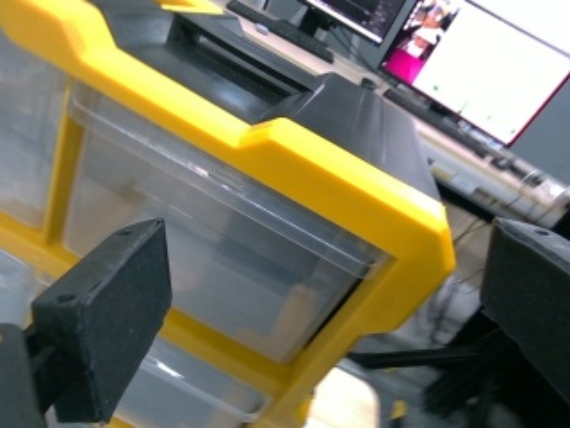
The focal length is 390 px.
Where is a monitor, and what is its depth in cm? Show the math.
Location: (478, 66)
Opposite edges: (404, 27), (542, 104)
Apparent size = √((542 − 404)² + (104 − 27)²) = 158 px
True size ≈ 59.0 cm
Depth = focal length × true size ÷ apparent size = 390 × 59.0 ÷ 158 = 145.6 cm
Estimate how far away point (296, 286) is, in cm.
15.0
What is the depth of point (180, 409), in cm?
19.8
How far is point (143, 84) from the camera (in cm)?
11.7
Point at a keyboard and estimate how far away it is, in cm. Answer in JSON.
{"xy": [278, 27], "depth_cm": 145.0}
